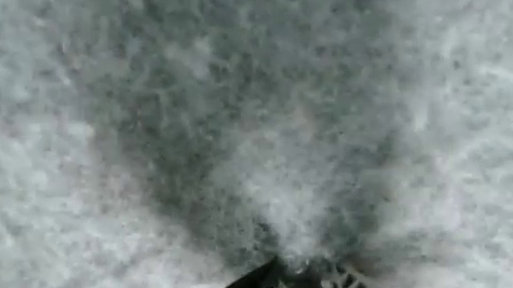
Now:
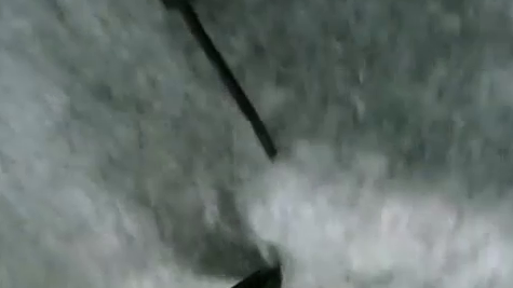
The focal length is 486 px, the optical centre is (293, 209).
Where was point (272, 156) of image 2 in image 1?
moved
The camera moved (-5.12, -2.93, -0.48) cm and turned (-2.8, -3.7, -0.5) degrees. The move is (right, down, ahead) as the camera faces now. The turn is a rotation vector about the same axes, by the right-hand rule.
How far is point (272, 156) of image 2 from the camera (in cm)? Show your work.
Match in image 1: it moved, so can't triangulate
Estimated depth ≈ 11.6 cm
